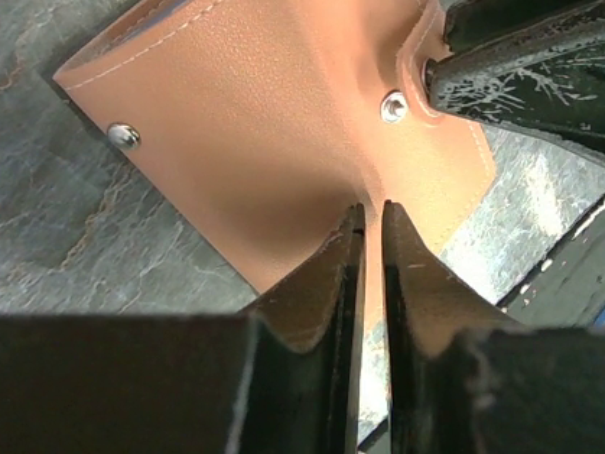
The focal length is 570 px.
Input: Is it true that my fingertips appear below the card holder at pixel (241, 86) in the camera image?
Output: Yes.
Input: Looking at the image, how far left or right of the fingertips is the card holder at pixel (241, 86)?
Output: 1.1 inches to the left.
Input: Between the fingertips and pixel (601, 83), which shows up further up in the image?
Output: Pixel (601, 83).
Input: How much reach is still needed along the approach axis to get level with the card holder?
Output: 0.3 inches.
